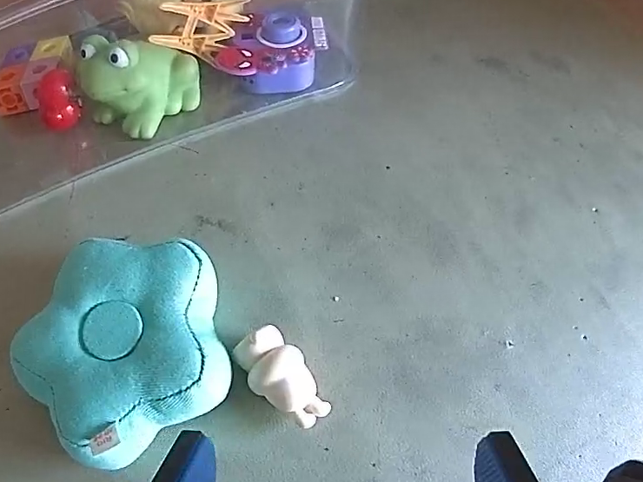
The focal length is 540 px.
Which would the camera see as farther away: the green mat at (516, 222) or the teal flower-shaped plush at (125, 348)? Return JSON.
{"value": "green mat"}
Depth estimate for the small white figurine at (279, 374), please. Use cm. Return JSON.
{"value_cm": 16.6}
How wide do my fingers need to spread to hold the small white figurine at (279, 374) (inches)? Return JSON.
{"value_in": 0.7}
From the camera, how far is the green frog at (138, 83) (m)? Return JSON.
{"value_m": 0.205}
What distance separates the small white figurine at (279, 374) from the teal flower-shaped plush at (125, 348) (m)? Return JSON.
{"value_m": 0.050}
